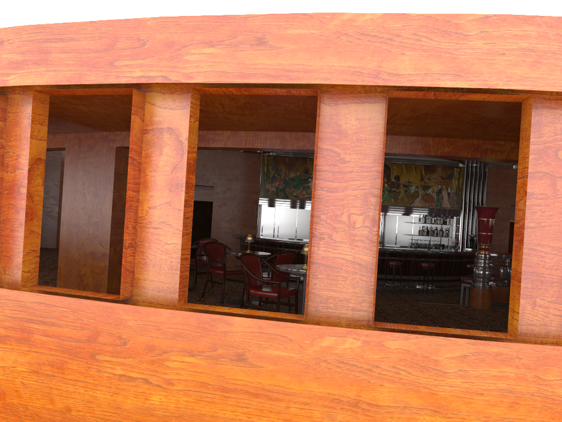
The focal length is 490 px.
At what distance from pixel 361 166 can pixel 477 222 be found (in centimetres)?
541

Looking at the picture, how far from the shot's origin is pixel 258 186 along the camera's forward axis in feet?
49.2

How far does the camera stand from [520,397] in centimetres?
282

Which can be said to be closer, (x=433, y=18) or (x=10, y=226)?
(x=433, y=18)

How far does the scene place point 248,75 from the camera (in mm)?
3052

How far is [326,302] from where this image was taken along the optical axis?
124 inches

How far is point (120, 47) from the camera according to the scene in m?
3.26

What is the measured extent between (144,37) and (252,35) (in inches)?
29.2

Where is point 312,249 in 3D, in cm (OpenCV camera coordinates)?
(20, 21, 318)

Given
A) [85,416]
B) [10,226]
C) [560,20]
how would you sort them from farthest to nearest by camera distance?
[10,226] > [85,416] > [560,20]

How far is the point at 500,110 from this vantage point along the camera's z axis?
4059mm

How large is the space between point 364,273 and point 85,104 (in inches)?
133

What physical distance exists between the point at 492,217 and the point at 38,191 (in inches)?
259

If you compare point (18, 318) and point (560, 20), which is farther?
point (18, 318)

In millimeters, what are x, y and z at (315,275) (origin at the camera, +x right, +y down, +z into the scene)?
(224, 377, 3175)

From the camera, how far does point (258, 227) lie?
15.3 metres

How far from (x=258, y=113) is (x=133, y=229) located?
196 centimetres

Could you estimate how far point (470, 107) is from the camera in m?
4.05

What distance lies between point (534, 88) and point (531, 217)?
78 cm

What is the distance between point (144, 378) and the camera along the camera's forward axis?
317 centimetres

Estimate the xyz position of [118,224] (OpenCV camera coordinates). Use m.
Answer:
(-2.22, 0.09, 6.67)

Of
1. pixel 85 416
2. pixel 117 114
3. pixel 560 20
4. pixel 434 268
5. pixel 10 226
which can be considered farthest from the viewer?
pixel 434 268

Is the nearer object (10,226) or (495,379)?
(495,379)
